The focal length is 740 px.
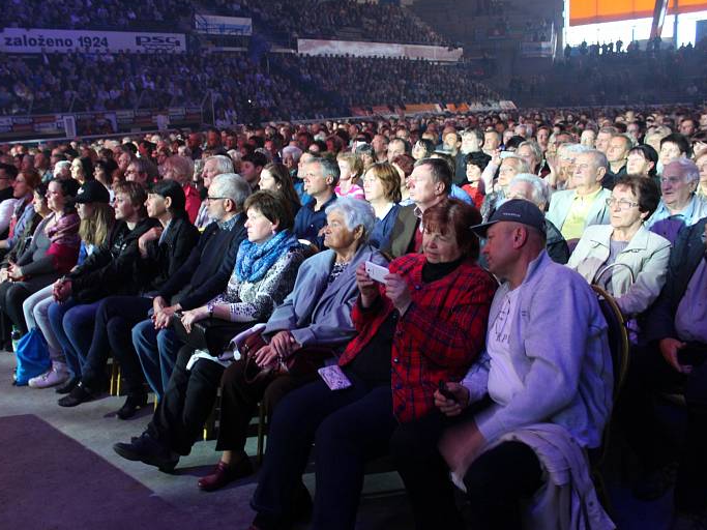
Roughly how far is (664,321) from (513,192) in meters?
1.35

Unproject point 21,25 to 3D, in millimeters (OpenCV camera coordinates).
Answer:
(-10802, -7790, 24102)

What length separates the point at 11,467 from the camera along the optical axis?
3947mm

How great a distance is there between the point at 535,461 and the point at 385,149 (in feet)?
26.8

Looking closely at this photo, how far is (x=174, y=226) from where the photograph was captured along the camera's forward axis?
492 cm

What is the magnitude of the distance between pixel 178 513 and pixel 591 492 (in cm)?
188

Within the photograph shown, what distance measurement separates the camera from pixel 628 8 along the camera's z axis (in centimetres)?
4751

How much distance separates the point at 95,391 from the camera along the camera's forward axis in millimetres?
4862

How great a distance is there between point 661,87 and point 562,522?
41958 millimetres

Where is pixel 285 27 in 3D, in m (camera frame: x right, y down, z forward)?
(-3.30, -11.49, 35.81)

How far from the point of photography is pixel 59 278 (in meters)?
5.48

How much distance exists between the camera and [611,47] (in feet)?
146

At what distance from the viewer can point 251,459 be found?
3914 millimetres

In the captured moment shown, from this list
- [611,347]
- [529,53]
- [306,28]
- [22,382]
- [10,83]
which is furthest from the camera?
[529,53]

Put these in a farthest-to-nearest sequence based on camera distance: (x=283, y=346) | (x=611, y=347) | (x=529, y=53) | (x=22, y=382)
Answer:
(x=529, y=53) → (x=22, y=382) → (x=283, y=346) → (x=611, y=347)

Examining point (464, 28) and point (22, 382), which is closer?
point (22, 382)

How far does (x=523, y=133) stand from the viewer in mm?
12703

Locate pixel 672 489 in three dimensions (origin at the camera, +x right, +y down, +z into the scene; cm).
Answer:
(144, 101, 333)

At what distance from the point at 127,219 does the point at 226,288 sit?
52.9 inches

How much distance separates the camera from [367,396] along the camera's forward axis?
302 cm

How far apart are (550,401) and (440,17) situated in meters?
49.8

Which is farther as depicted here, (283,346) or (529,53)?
(529,53)

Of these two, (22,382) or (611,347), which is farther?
(22,382)
